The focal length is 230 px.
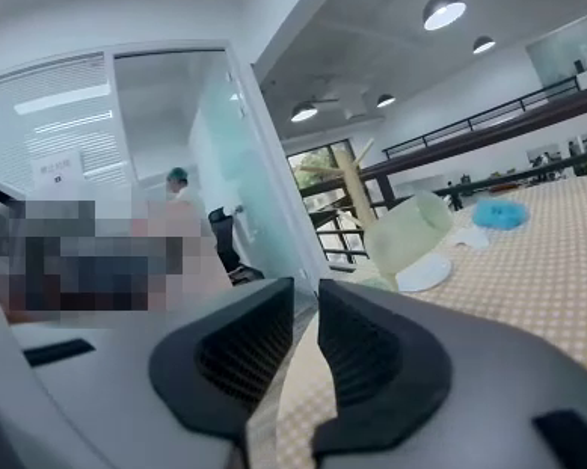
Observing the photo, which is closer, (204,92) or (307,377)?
(307,377)

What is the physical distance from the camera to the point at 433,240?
23.6 centimetres

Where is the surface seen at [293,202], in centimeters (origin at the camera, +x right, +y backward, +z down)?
(-0.2, -175.8, -24.1)

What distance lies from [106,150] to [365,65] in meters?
5.950

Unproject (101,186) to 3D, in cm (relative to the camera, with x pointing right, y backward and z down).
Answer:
(-114.4, -113.3, -21.7)

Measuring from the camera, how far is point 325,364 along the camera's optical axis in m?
0.417

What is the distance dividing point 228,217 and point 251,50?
6.980 ft

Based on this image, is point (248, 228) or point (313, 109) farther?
point (313, 109)

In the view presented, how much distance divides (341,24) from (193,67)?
3.251 m

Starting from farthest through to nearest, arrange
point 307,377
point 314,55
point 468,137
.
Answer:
point 314,55 → point 468,137 → point 307,377

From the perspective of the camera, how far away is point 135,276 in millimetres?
143

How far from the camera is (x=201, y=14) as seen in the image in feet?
4.213

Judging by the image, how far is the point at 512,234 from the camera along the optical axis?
1.419 ft

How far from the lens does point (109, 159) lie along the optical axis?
113.9 cm

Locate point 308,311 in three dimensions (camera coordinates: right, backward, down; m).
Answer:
(0.124, -2.015, 0.670)

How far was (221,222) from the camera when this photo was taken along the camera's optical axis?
314.3 cm

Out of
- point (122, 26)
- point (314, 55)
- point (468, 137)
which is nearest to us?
point (468, 137)

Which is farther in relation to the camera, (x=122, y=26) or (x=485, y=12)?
(x=485, y=12)

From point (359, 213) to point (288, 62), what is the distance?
4824 mm

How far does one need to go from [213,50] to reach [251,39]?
13.51 inches

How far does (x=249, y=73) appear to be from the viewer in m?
1.551

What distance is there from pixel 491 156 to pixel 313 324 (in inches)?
270.27

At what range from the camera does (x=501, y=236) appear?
453mm
